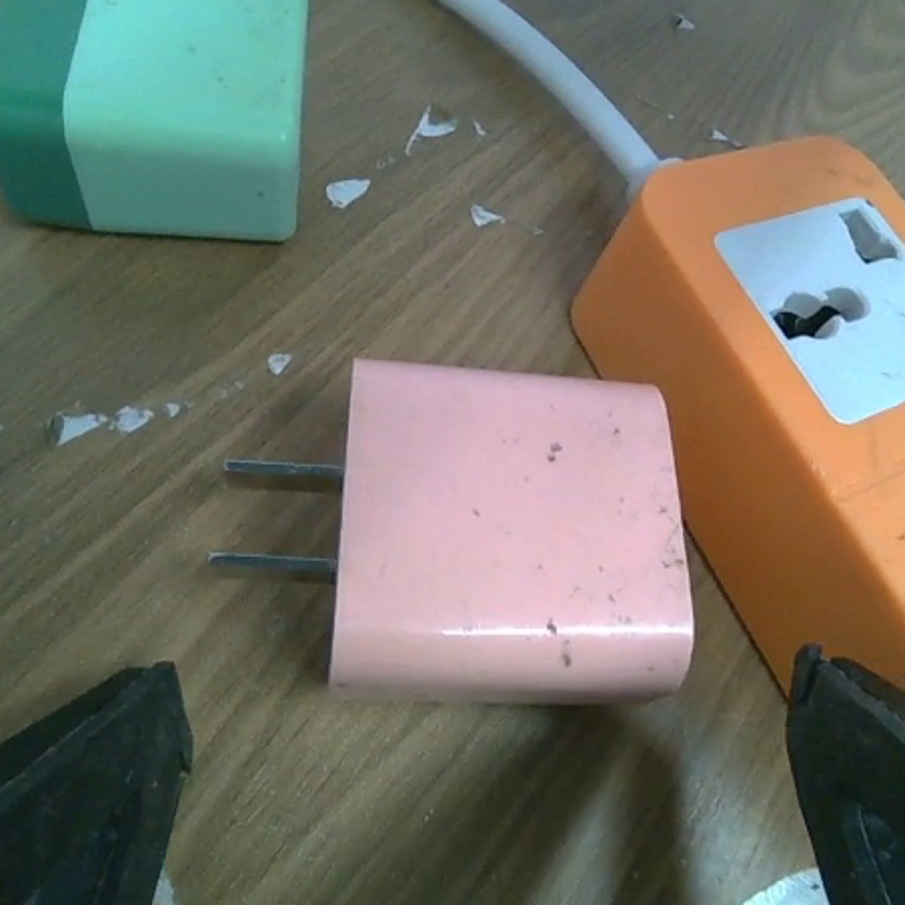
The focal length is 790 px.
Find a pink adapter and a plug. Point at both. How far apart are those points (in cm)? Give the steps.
Pink adapter: at (511, 569), depth ~ 9.0 cm
Plug: at (133, 93), depth ~ 11.0 cm
Gap across the image ~ 8.3 cm
Depth gap = 11.0 - 9.0 = 2.0 cm
Total distance = sqrt(gap across the image**2 + depth gap**2) = sqrt(8.3**2 + 2.0**2) = 8.5 cm
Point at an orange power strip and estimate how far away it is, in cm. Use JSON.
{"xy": [901, 503], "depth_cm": 10.0}
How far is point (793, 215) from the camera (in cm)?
12.0
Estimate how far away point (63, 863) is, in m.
0.069
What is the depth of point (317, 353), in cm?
12.8
